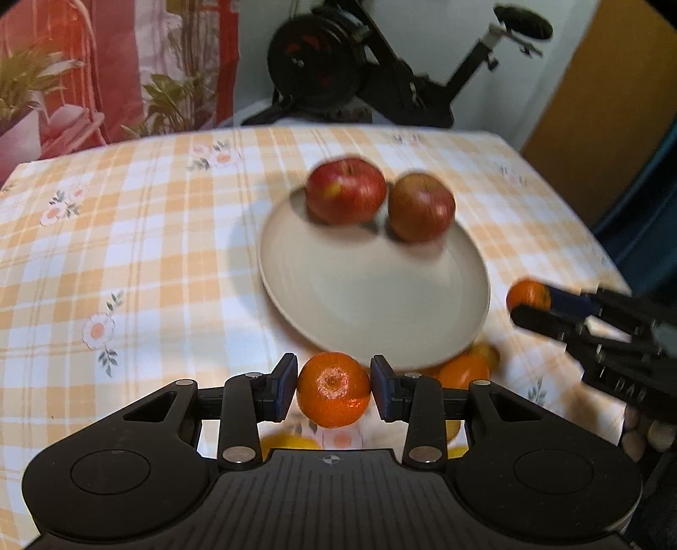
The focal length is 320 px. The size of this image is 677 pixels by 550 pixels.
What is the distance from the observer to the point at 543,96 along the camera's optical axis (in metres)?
0.89

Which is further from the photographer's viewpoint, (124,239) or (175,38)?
(175,38)

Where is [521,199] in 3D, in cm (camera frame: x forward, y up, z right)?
(39.5, 12.9, 28.2)

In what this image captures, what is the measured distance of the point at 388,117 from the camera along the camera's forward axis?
111.9cm

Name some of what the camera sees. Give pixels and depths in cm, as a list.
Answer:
- mandarin (333,391): 13.9 cm

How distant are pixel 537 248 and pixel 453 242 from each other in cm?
15.2

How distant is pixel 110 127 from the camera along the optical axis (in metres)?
0.48

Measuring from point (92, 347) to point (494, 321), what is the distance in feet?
1.11

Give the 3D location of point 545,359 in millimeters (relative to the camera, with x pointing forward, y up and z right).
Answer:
(247, -70, 206)

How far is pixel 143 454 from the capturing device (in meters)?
0.05

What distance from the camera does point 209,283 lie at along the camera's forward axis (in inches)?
9.23

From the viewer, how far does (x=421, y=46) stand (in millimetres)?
1018

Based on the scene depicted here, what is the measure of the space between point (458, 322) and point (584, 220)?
80.2 centimetres

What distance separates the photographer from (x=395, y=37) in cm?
104.1

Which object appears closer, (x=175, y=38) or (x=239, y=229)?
(x=239, y=229)

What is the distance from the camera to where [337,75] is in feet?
3.47

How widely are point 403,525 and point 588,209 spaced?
3.214 feet

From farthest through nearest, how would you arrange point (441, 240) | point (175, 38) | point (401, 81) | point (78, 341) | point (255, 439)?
1. point (401, 81)
2. point (175, 38)
3. point (441, 240)
4. point (78, 341)
5. point (255, 439)
